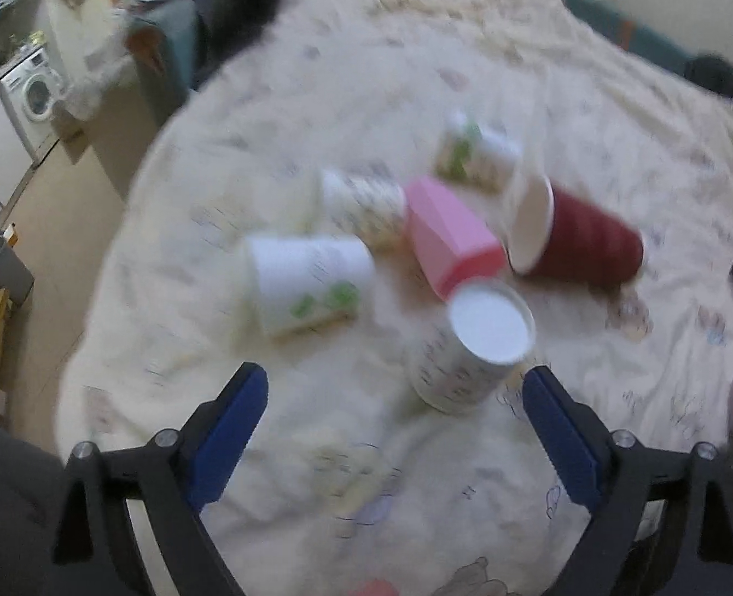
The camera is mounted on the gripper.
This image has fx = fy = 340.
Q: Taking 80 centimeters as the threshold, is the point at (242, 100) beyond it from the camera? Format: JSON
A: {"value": false}
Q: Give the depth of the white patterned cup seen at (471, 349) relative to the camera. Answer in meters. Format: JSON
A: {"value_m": 0.164}
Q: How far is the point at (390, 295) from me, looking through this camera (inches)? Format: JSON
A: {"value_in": 10.5}
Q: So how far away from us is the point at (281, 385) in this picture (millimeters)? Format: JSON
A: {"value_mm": 213}
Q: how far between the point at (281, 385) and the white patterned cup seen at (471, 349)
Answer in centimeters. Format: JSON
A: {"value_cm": 12.4}
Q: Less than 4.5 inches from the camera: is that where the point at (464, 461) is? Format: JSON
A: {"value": false}
